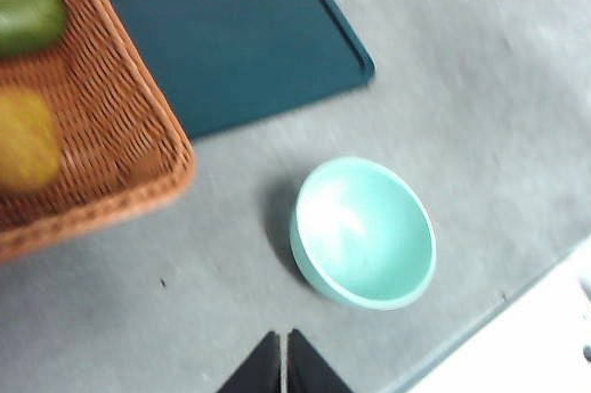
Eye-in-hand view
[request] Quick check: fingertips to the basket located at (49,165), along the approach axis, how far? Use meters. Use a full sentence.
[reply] The approach-axis offset between the TCP and the basket located at (49,165) is 0.203 meters.
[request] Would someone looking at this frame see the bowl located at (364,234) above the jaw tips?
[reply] Yes.
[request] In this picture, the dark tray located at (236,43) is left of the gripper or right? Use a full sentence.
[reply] To line up with the dark tray located at (236,43), the gripper must shift left.
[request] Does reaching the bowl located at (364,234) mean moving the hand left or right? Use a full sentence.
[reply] With the gripper as reference, the bowl located at (364,234) sits to the right.
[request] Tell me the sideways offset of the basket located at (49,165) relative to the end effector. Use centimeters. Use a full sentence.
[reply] The off-center distance of the basket located at (49,165) from the gripper centerline is 14.4 centimeters to the left.
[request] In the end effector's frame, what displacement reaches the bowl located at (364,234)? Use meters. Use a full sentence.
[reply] The gripper should go 0.070 meters to the right, 0.100 meters down and 0.321 meters forward.
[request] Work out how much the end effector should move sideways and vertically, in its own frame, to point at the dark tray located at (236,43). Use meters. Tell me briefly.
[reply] It's 0.045 meters to the left and 0.057 meters up.
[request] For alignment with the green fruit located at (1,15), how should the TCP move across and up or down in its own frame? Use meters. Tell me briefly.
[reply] It's 0.184 meters to the left and 0.078 meters up.
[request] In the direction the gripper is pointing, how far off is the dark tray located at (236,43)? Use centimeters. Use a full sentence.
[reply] Only counting the approach direction, the dark tray located at (236,43) is forward of the fingertip plane by 40.2 centimeters.
